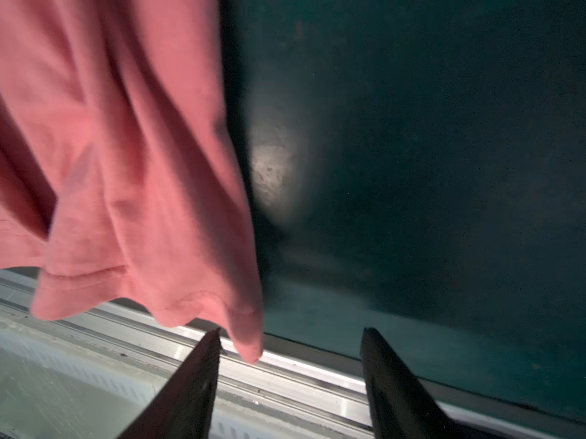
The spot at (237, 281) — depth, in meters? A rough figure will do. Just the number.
0.09
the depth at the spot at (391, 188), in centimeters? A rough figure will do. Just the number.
8
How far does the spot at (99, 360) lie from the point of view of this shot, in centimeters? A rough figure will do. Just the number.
21
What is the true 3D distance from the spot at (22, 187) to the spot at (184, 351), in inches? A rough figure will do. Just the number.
5
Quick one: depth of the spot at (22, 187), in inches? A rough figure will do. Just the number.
5
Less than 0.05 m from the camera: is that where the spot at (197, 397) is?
No.
